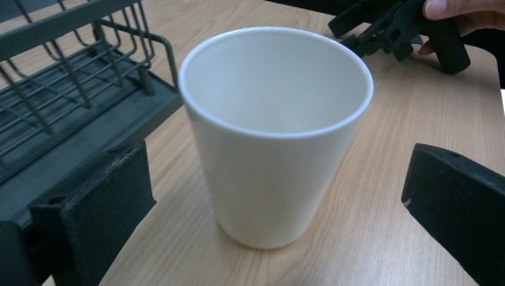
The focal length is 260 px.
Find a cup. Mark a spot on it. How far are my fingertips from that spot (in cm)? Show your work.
Where the fingertips would meet: pixel (274, 160), depth ≈ 11.4 cm
Cup: pixel (275, 86), depth ≈ 13.7 cm
Ahead = object depth - fingertip depth = 13.7 - 11.4 = 2.3 cm
Right of the fingertips ≈ 0.3 cm
Down from the fingertips ≈ -3.8 cm
Distance = √(ahead² + right² + down²) = √(2.3² + 0.3² + (-3.8)²) = 4.5 cm
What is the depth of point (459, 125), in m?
0.224
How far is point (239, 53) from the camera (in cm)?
12.3
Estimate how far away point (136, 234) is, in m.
0.159
